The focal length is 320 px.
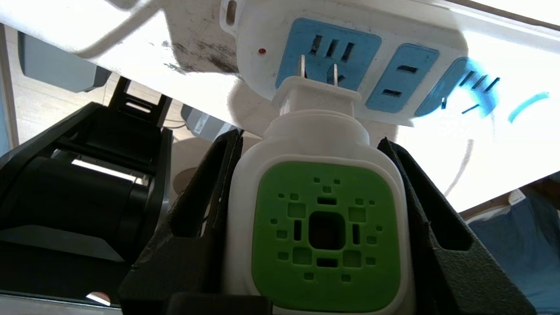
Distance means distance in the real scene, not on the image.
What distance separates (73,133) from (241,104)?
40.2cm

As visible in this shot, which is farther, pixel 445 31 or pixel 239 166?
pixel 445 31

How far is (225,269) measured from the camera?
7.9cm

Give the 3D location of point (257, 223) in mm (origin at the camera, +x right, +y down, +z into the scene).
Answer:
(-5, 16, 76)

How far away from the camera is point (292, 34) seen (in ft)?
0.38

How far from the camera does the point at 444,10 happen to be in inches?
4.79

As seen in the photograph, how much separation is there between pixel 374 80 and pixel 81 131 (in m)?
0.51

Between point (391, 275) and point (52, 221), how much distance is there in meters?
0.34

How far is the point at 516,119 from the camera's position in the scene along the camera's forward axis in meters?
0.15

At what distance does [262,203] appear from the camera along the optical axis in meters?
0.08

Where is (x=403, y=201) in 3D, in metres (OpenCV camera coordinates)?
(0.033, 0.012, 0.084)

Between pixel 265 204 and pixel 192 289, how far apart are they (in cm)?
2.5

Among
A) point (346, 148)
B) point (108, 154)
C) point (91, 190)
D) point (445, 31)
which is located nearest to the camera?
point (346, 148)

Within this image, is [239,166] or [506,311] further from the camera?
[239,166]

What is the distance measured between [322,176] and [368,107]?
74mm

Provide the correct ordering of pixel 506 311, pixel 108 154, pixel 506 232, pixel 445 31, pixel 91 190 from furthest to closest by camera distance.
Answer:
1. pixel 506 232
2. pixel 108 154
3. pixel 91 190
4. pixel 445 31
5. pixel 506 311

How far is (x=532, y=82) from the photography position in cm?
13.1

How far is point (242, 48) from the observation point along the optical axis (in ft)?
0.40

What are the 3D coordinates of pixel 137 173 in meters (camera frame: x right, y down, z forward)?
(-0.196, 0.022, 0.438)

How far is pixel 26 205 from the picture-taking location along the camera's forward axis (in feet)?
1.01

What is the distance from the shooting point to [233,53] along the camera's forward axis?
0.16m

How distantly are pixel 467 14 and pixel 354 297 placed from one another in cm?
11.7

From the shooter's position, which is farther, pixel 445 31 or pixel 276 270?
pixel 445 31
